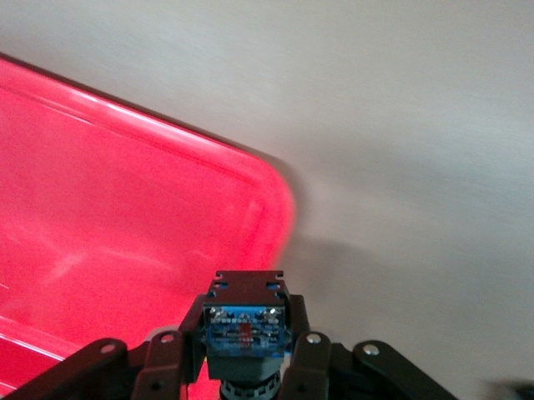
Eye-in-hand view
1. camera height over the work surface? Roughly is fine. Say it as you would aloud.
twenty-two centimetres
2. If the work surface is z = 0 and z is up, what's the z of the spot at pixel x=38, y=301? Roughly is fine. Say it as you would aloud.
zero centimetres
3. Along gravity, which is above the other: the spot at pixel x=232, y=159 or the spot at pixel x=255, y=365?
the spot at pixel x=255, y=365
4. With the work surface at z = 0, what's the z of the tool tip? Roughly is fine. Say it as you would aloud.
eight centimetres
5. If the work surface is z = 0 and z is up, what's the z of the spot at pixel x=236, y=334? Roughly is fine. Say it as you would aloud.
eleven centimetres
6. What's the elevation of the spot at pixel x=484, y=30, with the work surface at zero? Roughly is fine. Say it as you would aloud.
zero centimetres
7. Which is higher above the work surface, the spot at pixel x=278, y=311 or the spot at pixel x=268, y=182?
the spot at pixel x=278, y=311
